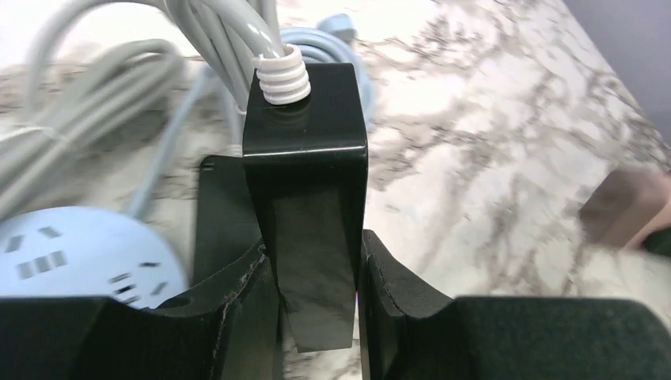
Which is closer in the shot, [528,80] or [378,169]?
[378,169]

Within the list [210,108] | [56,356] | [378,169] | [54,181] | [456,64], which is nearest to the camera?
[56,356]

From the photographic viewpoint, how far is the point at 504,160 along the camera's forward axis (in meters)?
0.366

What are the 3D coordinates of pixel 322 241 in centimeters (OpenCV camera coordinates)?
(-0.5, 1.4, 10.2)

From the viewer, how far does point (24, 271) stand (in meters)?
0.157

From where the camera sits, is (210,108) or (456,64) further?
(456,64)

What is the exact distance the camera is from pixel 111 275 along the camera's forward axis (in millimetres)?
171

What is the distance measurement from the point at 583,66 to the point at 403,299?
613mm

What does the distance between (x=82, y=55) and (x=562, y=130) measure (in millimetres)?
503

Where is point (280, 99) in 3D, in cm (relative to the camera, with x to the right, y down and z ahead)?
(-1.5, -2.4, 8.5)

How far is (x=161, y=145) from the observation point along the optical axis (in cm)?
23.2

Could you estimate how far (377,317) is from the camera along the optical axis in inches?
3.14

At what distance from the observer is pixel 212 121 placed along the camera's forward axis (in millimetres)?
253

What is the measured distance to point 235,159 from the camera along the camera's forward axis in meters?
0.242

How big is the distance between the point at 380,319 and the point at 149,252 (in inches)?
6.10

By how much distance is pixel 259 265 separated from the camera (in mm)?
101

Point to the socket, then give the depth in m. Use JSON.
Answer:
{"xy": [305, 158], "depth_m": 0.079}

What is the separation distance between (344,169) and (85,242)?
0.524 ft
